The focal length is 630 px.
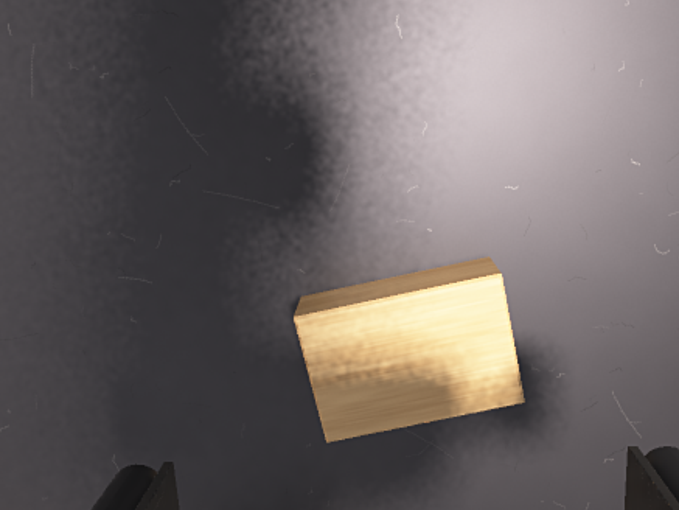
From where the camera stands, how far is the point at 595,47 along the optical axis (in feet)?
0.674

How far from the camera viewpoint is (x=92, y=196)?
0.228m

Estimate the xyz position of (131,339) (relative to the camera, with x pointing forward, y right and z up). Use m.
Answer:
(0.241, -0.077, -0.031)

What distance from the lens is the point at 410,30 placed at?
0.208 meters

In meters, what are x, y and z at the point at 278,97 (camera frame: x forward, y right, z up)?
(0.216, -0.021, 0.054)

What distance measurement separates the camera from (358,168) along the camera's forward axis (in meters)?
0.220

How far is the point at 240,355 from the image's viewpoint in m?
0.240

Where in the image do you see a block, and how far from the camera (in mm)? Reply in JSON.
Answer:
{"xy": [409, 349], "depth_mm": 209}

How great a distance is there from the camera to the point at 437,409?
0.702ft

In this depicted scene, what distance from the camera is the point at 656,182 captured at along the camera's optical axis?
21.5 cm

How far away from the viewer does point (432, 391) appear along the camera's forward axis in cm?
21.3
